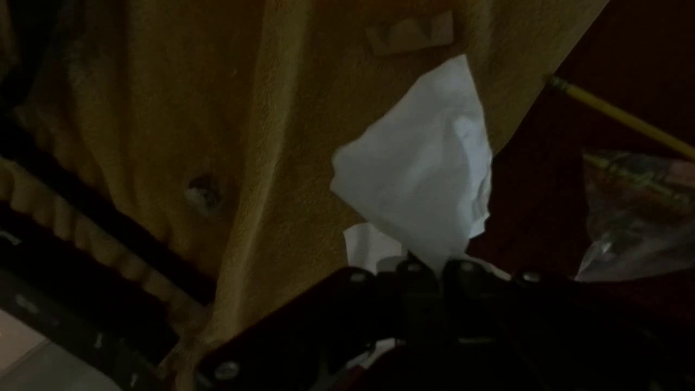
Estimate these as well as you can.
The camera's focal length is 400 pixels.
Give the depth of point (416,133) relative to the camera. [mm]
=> 136 millimeters
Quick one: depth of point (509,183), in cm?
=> 34.2 centimeters
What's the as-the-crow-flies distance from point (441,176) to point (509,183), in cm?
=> 23.0 centimeters
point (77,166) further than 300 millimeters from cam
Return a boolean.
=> True
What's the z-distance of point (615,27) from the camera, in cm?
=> 28.1 centimeters
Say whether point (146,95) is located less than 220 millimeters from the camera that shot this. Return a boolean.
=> False
